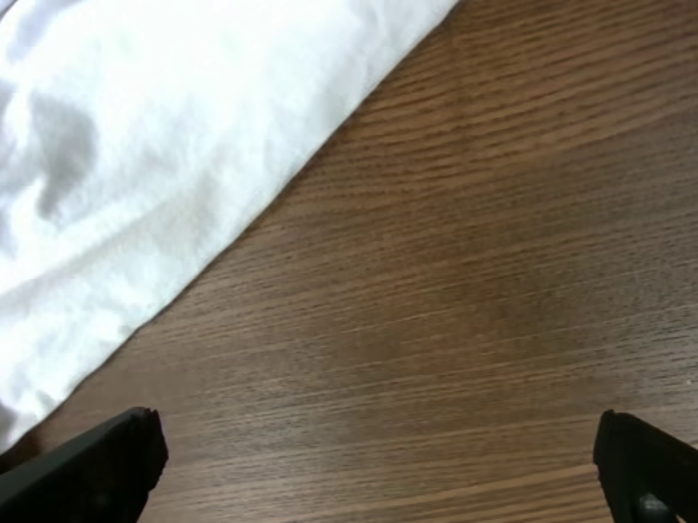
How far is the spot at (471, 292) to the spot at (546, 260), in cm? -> around 2.9cm
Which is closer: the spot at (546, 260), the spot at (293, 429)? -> the spot at (546, 260)
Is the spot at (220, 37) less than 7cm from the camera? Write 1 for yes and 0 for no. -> 0
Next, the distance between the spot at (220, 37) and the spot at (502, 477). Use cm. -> around 19.7cm
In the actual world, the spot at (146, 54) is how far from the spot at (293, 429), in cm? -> around 15.3cm
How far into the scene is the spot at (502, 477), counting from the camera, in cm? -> around 18.5cm
